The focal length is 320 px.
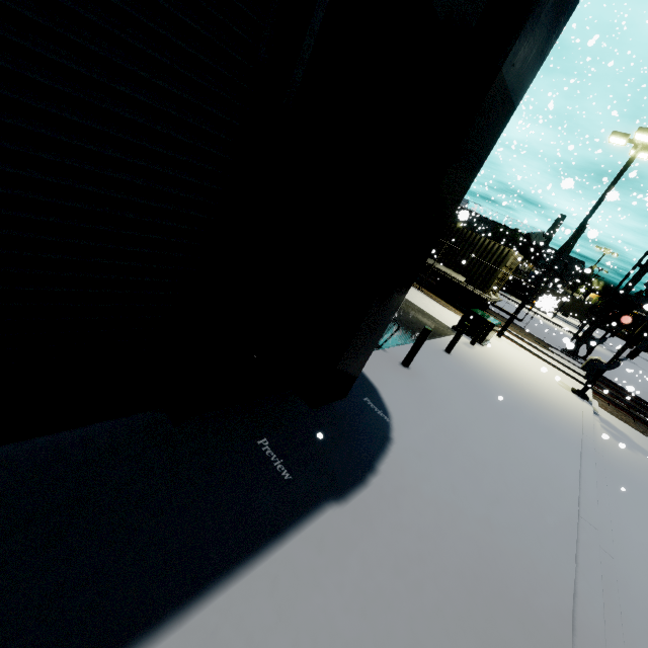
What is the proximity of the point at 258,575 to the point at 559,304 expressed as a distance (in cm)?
5818

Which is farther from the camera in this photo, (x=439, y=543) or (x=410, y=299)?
(x=410, y=299)

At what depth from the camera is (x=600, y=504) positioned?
275 inches

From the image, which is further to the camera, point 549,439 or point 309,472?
point 549,439

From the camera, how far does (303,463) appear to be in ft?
13.8

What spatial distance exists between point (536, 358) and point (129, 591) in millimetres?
18457

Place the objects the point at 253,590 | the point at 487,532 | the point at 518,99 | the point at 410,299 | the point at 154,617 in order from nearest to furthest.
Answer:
the point at 154,617, the point at 253,590, the point at 518,99, the point at 487,532, the point at 410,299

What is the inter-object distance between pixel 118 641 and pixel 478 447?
244 inches

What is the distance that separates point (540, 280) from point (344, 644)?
1730cm

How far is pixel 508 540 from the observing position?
15.1 feet

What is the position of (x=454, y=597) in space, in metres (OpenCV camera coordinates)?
(1.41, 2.97, 3.51)

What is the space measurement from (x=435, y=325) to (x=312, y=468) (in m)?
10.8

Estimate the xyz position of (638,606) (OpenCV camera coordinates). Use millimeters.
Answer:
(4817, 4336, 4965)

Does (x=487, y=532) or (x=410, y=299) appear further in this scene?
(x=410, y=299)

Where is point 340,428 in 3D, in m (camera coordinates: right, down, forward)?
(0.26, 1.66, 5.13)

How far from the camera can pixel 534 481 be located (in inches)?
246

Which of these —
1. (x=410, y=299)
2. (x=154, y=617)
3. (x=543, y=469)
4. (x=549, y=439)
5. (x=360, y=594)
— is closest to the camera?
(x=154, y=617)

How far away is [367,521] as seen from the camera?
3.86m

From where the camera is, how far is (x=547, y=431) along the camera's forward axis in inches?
343

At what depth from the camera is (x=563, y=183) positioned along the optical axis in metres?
5.39

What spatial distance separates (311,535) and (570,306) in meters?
57.5

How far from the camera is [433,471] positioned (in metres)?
5.21

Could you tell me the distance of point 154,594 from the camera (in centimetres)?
249
